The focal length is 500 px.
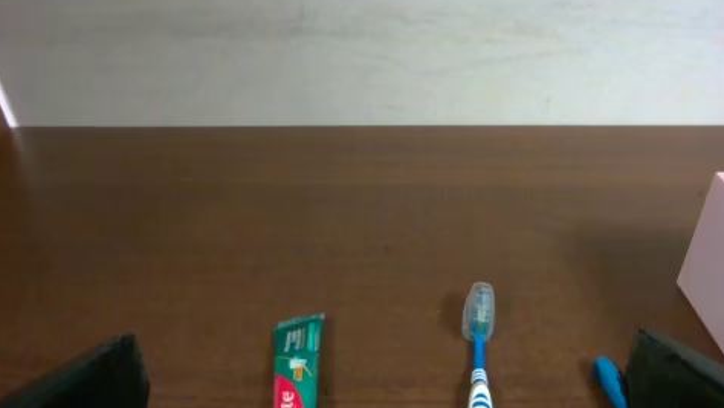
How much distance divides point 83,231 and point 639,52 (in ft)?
2.01

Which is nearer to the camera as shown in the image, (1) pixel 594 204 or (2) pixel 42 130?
(1) pixel 594 204

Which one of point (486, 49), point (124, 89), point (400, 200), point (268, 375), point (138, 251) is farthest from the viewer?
point (124, 89)

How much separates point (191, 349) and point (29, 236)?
0.750 feet

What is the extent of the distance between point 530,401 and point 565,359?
0.132 ft

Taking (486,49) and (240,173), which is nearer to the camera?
(240,173)

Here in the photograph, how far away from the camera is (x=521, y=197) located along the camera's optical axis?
465 mm

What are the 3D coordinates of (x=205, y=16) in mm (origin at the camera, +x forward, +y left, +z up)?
(583, 183, 221)

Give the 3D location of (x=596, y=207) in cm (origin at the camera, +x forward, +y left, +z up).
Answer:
(44.5, -21.6, -0.3)

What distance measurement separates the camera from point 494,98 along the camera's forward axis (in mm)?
601

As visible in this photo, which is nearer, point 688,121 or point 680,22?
point 680,22

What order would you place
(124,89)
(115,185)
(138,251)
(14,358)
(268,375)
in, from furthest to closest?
1. (124,89)
2. (115,185)
3. (138,251)
4. (14,358)
5. (268,375)

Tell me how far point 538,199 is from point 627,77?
0.23m

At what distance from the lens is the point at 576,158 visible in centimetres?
53.5

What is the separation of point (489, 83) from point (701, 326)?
1.190ft

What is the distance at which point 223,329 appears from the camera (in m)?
0.34

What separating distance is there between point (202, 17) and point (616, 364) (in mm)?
549

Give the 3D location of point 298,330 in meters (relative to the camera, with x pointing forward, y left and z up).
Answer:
(0.322, 0.040, -0.080)

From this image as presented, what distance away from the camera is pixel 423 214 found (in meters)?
0.45

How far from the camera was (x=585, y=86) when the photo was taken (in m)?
0.58

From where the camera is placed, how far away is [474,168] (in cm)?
52.1

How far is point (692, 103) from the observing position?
22.66 inches

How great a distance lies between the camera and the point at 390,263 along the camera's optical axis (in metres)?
0.39
